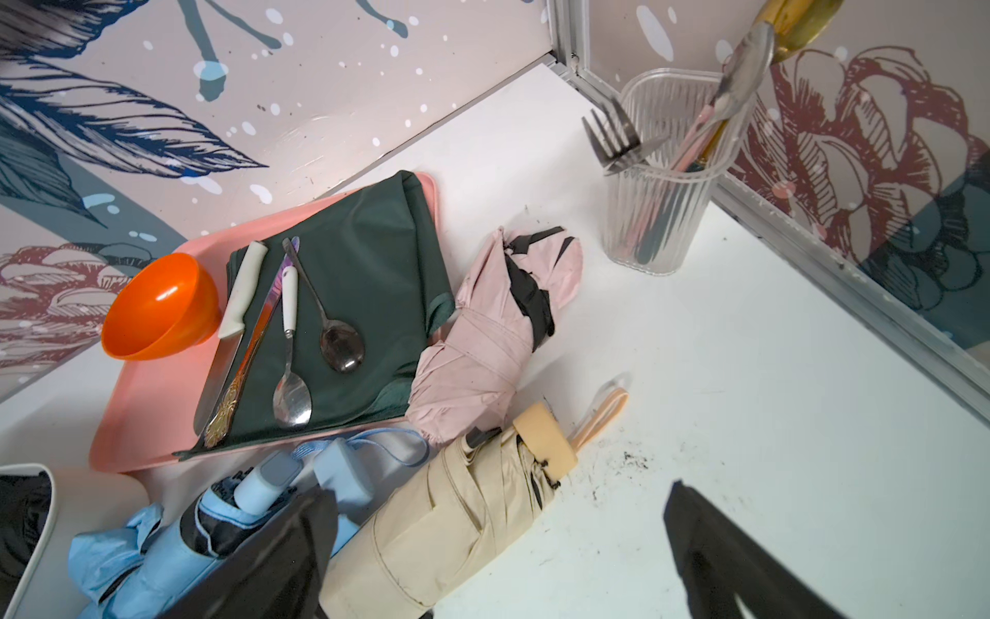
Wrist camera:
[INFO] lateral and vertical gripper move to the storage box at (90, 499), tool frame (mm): left by 322 / down by 162
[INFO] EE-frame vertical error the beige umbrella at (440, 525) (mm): down by 110
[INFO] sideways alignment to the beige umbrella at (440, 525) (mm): left by 34
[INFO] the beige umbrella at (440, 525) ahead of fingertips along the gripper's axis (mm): 66
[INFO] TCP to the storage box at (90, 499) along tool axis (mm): 116
